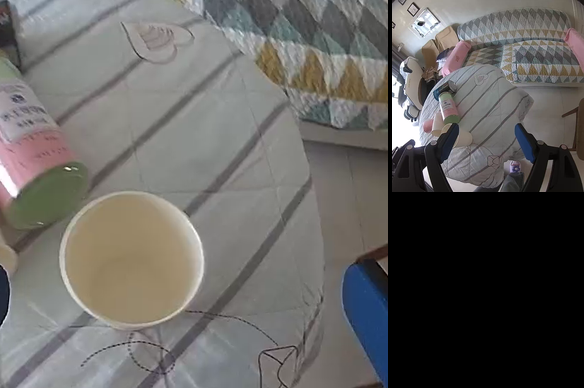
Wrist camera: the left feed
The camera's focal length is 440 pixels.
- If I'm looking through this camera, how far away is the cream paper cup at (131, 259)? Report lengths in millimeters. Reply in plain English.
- The camera is separated from the cream paper cup at (131, 259) by 227 millimeters.
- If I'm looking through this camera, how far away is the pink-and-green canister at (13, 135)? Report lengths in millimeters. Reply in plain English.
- The camera is separated from the pink-and-green canister at (13, 135) by 273 millimeters.
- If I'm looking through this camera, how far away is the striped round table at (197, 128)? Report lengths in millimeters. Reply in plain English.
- The camera is separated from the striped round table at (197, 128) by 373 millimeters.
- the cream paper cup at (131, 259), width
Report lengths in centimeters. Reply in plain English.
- The span of the cream paper cup at (131, 259) from edge to edge is 7 centimeters.
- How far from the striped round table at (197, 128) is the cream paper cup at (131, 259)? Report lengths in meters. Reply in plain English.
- The distance separating the cream paper cup at (131, 259) and the striped round table at (197, 128) is roughly 0.17 meters.
